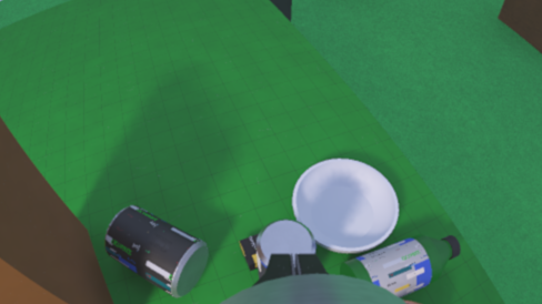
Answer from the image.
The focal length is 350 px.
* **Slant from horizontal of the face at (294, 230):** 1 degree
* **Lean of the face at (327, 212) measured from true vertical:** 90 degrees
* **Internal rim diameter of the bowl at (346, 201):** 13 cm
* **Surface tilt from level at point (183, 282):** 90 degrees
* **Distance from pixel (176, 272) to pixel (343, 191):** 26 cm
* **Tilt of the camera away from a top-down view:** 40 degrees
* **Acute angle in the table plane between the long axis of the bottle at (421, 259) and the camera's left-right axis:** 18 degrees
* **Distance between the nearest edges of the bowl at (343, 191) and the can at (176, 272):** 11 cm
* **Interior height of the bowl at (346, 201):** 3 cm
